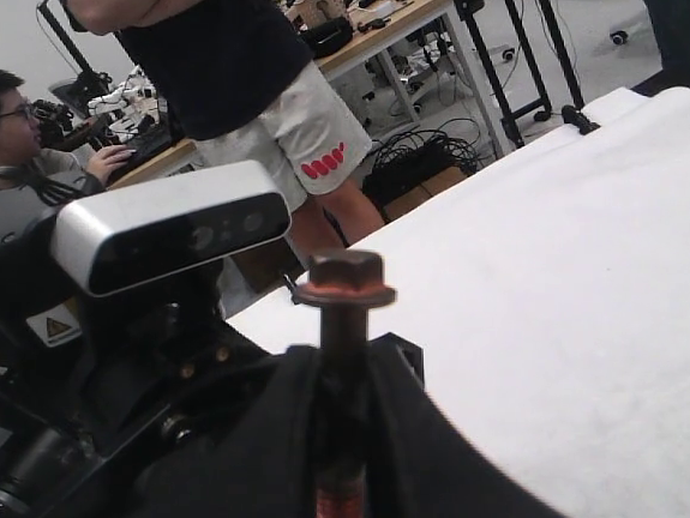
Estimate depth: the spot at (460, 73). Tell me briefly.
Estimated at 3.02 m.
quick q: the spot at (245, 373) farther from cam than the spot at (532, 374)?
No
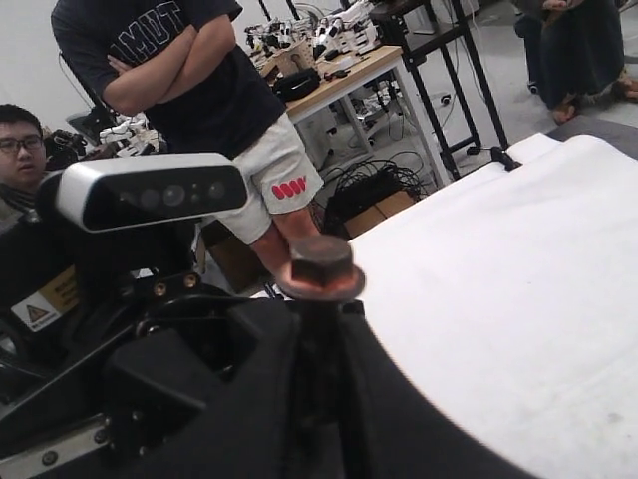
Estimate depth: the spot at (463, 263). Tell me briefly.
Estimated at 0.60 m.
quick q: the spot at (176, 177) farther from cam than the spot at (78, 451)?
Yes
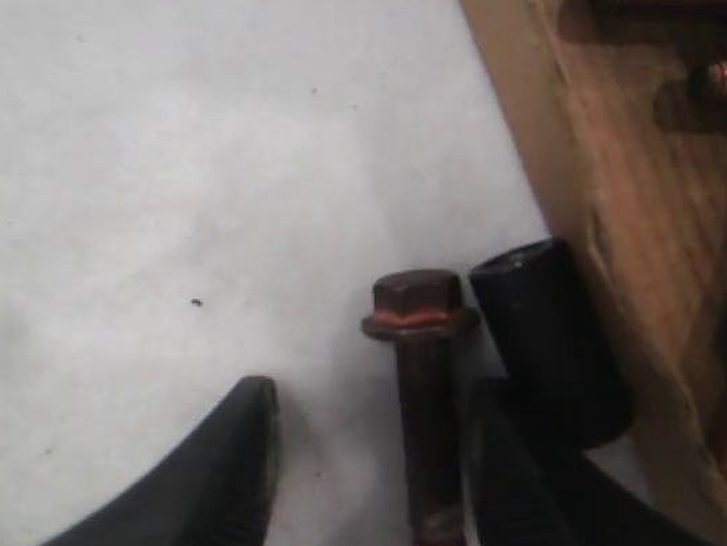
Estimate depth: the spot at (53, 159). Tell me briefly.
Estimated at 0.12 m.
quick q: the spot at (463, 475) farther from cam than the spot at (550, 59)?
Yes
